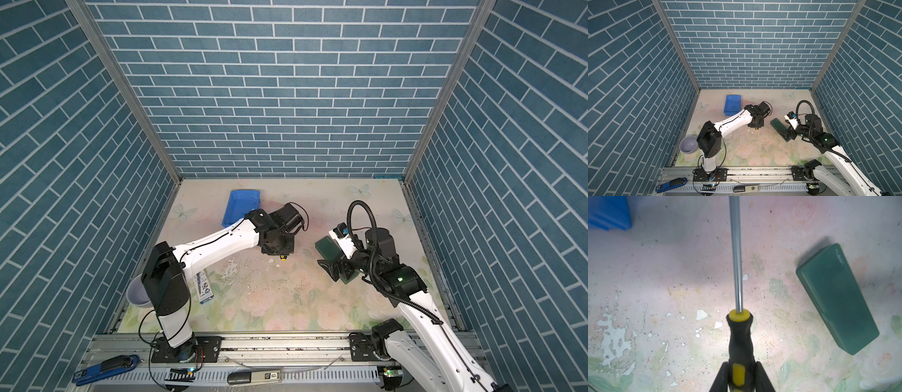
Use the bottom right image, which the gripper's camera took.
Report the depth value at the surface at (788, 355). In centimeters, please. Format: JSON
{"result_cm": 22.7}
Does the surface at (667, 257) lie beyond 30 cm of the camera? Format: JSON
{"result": false}
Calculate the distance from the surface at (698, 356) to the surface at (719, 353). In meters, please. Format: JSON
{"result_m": 0.038}
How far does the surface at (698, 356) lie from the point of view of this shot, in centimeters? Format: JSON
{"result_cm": 20.8}
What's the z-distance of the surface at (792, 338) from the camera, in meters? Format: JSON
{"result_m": 0.221}
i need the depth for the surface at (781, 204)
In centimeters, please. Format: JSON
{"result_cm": 17.4}
